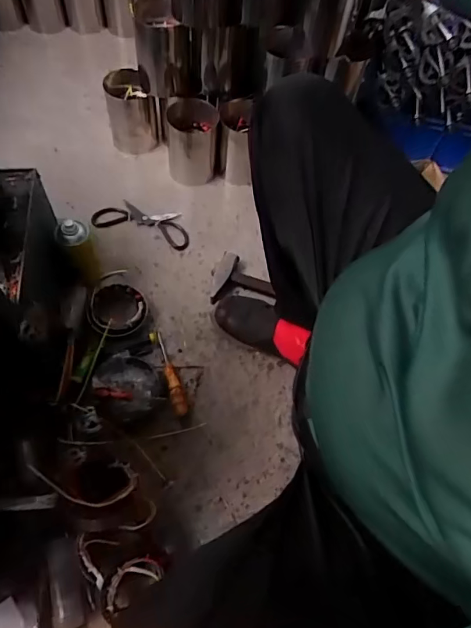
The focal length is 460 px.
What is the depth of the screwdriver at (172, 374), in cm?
88.6
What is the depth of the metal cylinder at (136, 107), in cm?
116.6
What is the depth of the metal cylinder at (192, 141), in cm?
111.1
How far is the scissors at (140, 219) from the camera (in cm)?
107.3
